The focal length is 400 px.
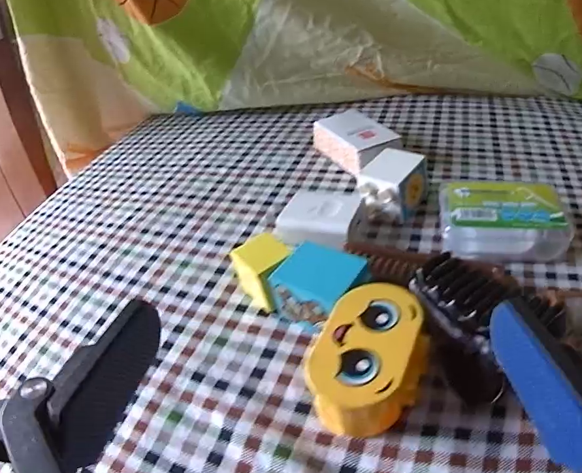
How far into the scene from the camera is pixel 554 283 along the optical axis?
0.604 ft

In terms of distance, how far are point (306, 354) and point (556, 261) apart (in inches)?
5.94

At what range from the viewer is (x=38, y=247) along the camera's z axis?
0.30 m

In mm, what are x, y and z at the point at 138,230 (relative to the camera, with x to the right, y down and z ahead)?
(-118, -2, 296)

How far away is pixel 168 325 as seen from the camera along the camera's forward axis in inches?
8.58

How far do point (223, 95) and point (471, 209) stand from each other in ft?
1.02

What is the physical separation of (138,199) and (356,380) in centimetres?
26.5

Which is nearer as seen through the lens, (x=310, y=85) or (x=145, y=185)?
(x=145, y=185)

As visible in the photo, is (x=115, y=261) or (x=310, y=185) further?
(x=310, y=185)

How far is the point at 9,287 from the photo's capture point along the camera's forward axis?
266 mm

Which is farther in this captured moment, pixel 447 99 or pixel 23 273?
pixel 447 99

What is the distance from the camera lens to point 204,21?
379 millimetres

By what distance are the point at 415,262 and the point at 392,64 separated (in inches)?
10.13

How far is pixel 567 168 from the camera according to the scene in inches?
10.26

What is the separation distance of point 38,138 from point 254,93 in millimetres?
402

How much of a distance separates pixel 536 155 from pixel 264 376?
0.27 metres

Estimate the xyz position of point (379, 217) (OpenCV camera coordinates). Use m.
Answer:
(0.057, -0.012, 0.255)

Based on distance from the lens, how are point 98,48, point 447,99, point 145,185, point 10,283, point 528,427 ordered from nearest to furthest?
point 528,427 → point 10,283 → point 145,185 → point 447,99 → point 98,48

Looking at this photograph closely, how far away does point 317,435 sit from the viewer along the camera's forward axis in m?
0.15

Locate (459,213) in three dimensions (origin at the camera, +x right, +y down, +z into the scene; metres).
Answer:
(0.092, -0.011, 0.205)

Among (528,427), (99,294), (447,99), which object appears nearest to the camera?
(528,427)

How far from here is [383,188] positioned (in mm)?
242

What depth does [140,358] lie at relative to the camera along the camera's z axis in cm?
9.7
